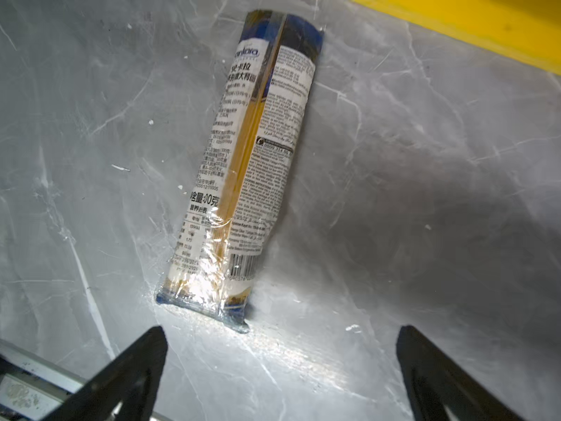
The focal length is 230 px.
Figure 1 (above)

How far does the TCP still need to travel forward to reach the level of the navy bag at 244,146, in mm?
137 mm
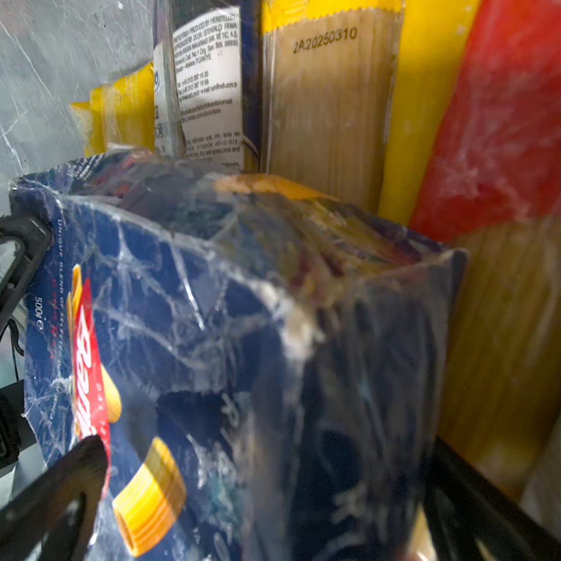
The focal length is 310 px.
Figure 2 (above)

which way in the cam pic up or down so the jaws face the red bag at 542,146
up
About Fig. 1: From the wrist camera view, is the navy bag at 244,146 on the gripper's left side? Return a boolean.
true
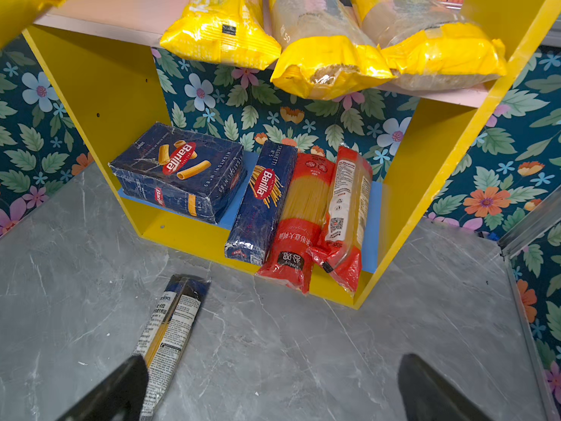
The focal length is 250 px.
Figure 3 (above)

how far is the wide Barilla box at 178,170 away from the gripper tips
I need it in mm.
400 mm
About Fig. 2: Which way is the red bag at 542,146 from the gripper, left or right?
right
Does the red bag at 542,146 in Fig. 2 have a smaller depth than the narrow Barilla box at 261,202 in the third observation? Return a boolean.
true
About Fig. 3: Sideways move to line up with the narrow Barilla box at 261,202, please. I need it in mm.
left by 13 mm
